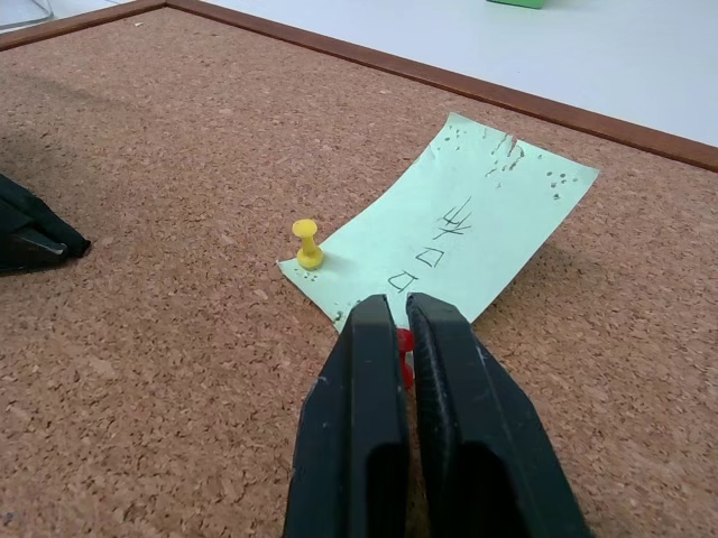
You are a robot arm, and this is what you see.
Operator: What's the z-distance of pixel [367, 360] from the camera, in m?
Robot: 0.072 m
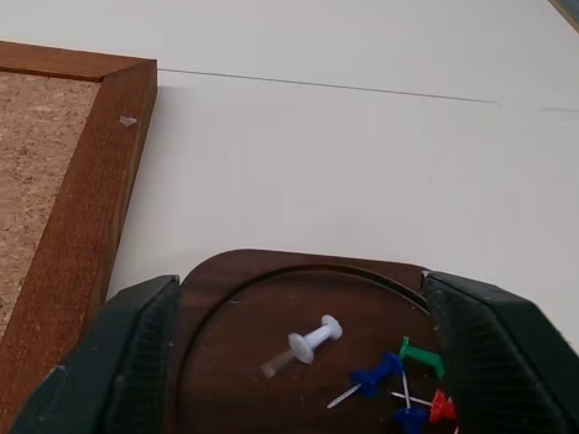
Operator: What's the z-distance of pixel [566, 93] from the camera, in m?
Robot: 0.287 m
